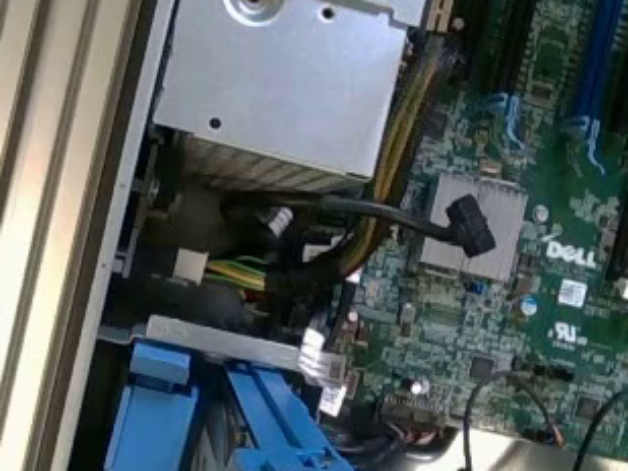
Taking depth into account, pixel x=580, y=378 and pixel x=27, y=17 are 31.8 cm apart.
The real-world distance between pixel x=314, y=262 and pixel x=561, y=210 is approximately 15.4 cm.
Taking depth into account, pixel x=360, y=392 and pixel x=500, y=212 are 10.8 cm apart.
The z-distance from the camera to pixel x=385, y=301 is 38.3 cm.
From the lens, pixel x=314, y=262 is about 30.6 cm away.
The camera's distance to pixel x=27, y=17 comes out to 36.9 cm.
